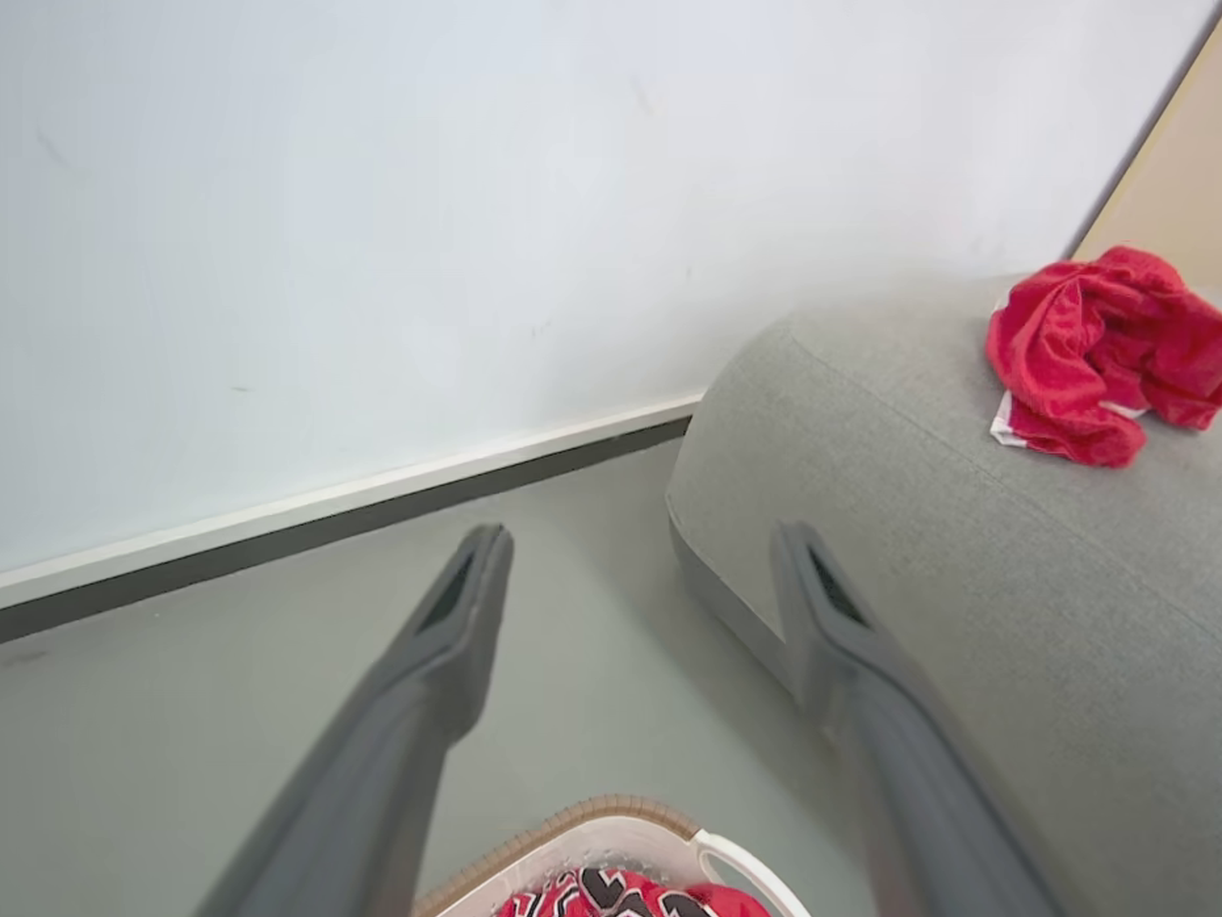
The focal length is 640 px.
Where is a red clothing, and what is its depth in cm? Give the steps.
Location: (599, 900)
Edge pixels: (509, 901), (757, 901)
Size in pixels = 757 - 509 = 248 px
Actual size ≈ 14.5 cm
Depth = focal length × actual size / size in pixels = 640 × 14.5 / 248 = 37.4 cm
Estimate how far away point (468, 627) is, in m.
0.09
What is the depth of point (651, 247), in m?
0.69
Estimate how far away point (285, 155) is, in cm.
42.4
